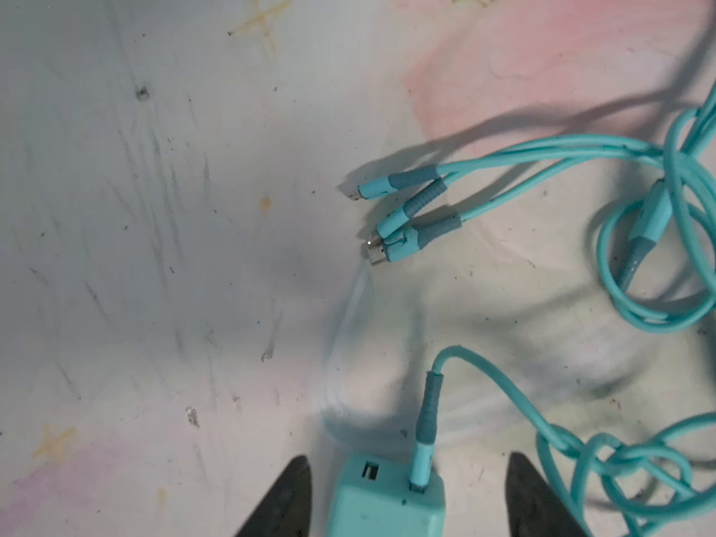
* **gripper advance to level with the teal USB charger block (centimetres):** 1.5
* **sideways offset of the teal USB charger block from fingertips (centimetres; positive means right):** -0.5
